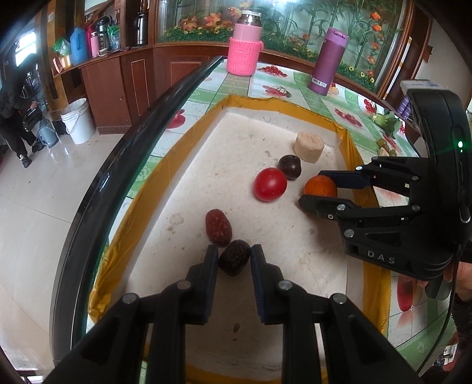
Give me the width of the red tomato near 271,180, please. I need it in inches.
1.3

Let me check the distance from the orange near 318,185 to the red tomato near 271,180. I need it in inches.
1.9

Next: the orange near 318,185 or the pale cut chunk near 309,146, which is closer to the camera?
orange

